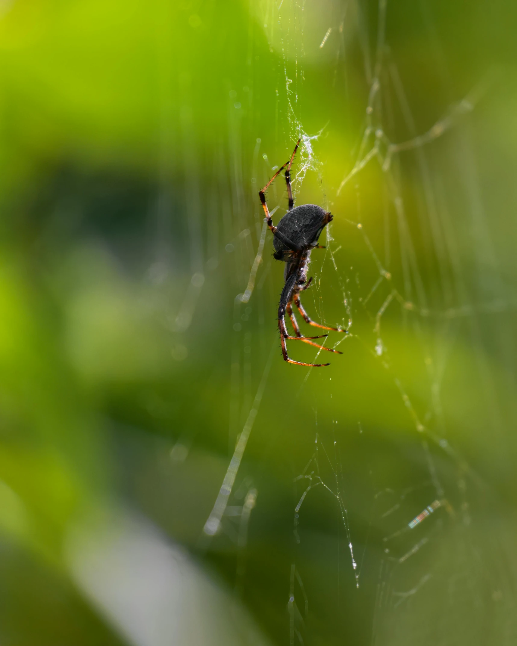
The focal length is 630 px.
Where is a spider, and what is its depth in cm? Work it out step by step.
Location: (295, 259)
Edge pixels: (297, 141), (303, 364)
Apparent size = √((303 − 297)² + (364 − 141)²) = 223 px
True size ≈ 2.7 cm
Distance from the camera = focal length × true size ÷ apparent size = 630 × 2.7 ÷ 223 = 7.6 cm
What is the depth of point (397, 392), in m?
0.079
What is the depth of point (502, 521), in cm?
7.9
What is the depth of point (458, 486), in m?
0.082
